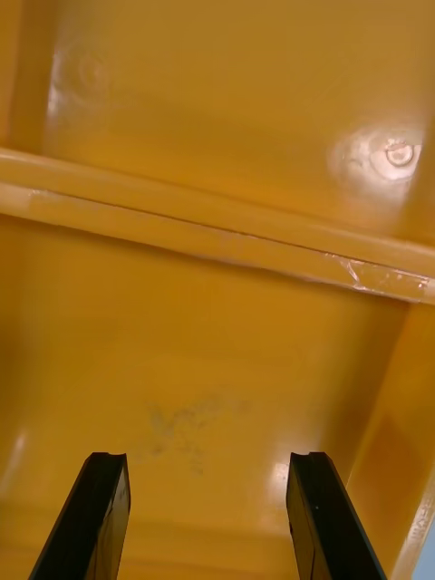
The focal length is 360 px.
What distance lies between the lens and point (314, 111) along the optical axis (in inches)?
9.18

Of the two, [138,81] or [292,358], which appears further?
[292,358]

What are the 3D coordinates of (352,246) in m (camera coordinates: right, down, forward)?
(0.075, -0.023, 0.188)

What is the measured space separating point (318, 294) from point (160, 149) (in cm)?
14.9

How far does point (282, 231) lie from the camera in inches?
7.22

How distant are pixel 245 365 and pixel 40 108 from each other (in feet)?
0.726

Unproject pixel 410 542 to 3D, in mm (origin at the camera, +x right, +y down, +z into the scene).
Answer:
(138, 174, 243)

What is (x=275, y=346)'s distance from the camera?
267 millimetres

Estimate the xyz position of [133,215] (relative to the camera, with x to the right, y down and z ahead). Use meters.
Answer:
(-0.038, -0.037, 0.177)

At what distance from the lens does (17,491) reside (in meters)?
0.280

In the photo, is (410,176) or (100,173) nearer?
(100,173)

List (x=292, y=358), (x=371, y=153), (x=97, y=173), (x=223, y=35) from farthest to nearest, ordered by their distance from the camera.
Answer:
1. (x=292, y=358)
2. (x=371, y=153)
3. (x=223, y=35)
4. (x=97, y=173)

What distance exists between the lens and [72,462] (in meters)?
0.277

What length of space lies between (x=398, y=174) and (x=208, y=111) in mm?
137

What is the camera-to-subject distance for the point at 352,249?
18.8cm

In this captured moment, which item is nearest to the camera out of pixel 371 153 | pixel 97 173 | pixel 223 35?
pixel 97 173

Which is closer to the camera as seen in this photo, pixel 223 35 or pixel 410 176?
pixel 223 35

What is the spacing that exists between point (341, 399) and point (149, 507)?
0.585 ft

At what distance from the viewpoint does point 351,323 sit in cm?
26.8

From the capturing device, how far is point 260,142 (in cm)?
23.5

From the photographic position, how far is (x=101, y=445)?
0.904 ft

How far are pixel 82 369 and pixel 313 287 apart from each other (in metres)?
0.178

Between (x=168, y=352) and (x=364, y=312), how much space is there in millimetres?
149
